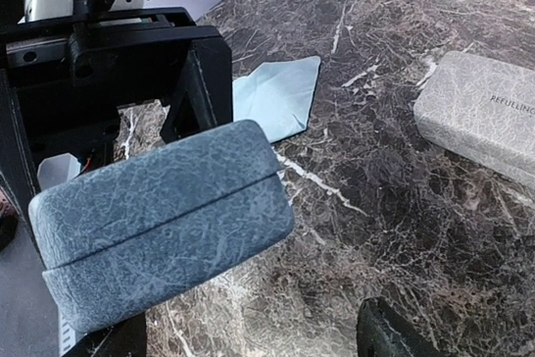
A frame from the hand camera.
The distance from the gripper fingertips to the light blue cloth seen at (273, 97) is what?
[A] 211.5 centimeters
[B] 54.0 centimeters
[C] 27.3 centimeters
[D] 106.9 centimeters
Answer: C
